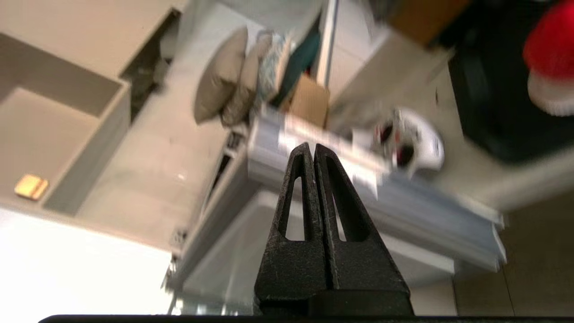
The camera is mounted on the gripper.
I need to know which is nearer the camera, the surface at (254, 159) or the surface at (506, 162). The surface at (254, 159)
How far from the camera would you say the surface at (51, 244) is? 64.0 cm
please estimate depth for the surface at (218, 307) 73.7 cm
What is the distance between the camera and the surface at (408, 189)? 34.9 cm
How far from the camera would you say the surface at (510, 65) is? 42.1 cm
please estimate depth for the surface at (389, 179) 34.4 cm
